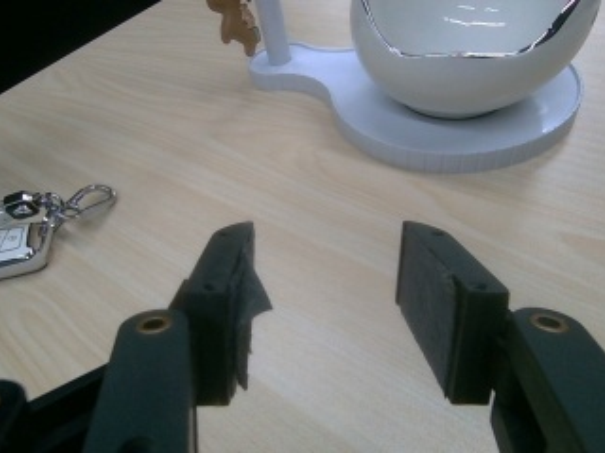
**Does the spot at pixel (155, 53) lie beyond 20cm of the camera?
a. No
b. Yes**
b

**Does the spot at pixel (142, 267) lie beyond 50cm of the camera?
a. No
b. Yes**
a

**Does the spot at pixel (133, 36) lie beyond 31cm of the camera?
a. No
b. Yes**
b

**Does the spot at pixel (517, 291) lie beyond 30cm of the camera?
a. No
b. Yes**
a

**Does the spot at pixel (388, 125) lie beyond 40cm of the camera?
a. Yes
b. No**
b

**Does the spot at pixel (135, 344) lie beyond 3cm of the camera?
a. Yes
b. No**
a

